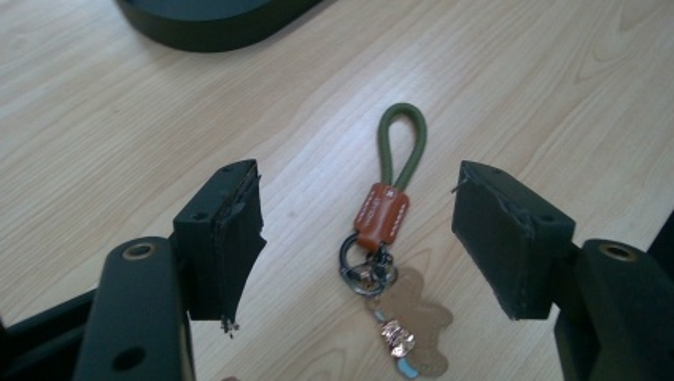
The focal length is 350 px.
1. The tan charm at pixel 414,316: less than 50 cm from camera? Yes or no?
yes
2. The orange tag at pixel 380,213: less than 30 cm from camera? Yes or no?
yes
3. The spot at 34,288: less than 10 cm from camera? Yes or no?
no
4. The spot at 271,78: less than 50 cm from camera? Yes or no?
yes
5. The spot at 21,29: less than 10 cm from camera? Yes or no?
no
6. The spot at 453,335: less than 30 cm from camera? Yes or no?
yes
